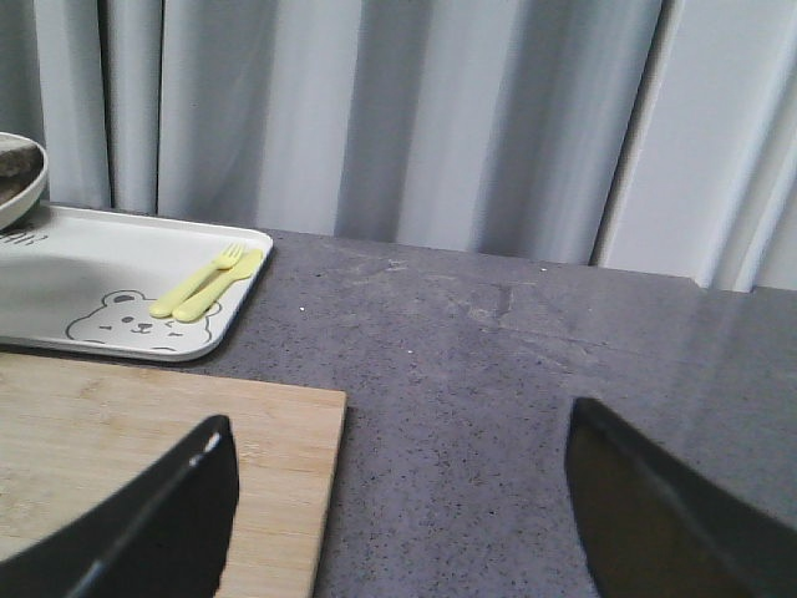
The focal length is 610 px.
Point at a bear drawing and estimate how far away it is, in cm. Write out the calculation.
Location: (122, 323)
Edge pixels: (89, 313), (208, 329)
Apparent size = sqrt((208 - 89)**2 + (329 - 313)**2) = 120 px
True size ~ 10.2 cm
Distance = focal length * true size / apparent size = 610 * 10.2 / 120 = 51.9 cm
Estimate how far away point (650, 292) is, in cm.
71.6
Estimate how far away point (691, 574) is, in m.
0.07
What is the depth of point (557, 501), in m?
0.40
